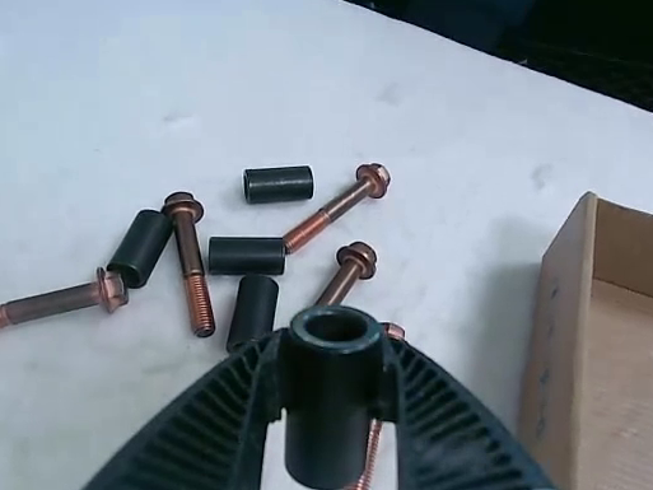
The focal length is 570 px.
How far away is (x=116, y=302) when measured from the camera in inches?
9.63

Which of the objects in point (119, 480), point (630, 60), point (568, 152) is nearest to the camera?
point (119, 480)

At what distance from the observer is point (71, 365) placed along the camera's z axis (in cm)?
23.3

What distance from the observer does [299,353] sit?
0.391 ft

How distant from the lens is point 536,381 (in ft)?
0.75

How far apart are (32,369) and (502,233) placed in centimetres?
23.2

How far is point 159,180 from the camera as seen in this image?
1.019 ft

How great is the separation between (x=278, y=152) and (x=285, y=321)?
11.8 centimetres

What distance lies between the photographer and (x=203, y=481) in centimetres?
8.6

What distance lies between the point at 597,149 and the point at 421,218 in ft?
0.49

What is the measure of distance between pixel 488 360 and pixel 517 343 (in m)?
0.02

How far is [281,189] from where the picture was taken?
0.30 meters

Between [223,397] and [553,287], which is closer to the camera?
[223,397]

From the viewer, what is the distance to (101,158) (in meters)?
0.32

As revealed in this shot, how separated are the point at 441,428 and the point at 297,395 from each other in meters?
0.04

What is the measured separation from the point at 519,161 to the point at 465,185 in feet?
0.16

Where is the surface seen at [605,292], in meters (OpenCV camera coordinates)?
(0.141, 0.024, 0.285)

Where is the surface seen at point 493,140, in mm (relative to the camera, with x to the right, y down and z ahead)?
(107, -67, 367)

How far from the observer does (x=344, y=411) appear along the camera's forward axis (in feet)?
0.40

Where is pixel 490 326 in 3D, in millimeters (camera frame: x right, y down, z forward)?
(78, 38, 267)

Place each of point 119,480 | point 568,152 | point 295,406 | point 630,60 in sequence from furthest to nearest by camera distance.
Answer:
point 630,60
point 568,152
point 295,406
point 119,480

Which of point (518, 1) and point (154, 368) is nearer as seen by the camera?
point (154, 368)

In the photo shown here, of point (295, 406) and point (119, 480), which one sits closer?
point (119, 480)
